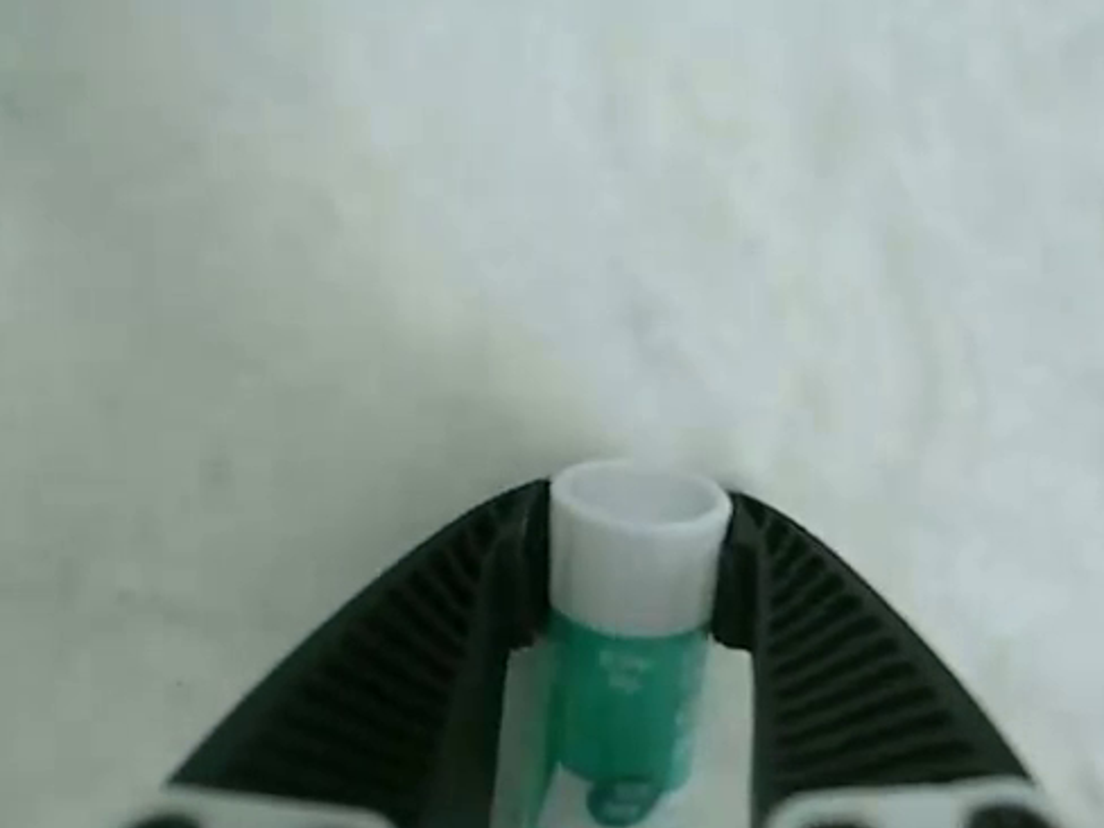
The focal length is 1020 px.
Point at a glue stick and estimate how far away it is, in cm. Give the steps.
Pixel: (636, 530)
Edges: (553, 680), (697, 690)
Span in the image = sqrt((697 - 553)^2 + (690 - 680)^2) = 144 px
Physical span: about 1.7 cm
Distance = focal length * physical span / span in the image = 1020 * 1.7 / 144 = 12.0 cm
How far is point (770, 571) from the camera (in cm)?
11.5
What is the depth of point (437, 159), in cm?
13.9
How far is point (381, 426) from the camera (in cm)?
14.7
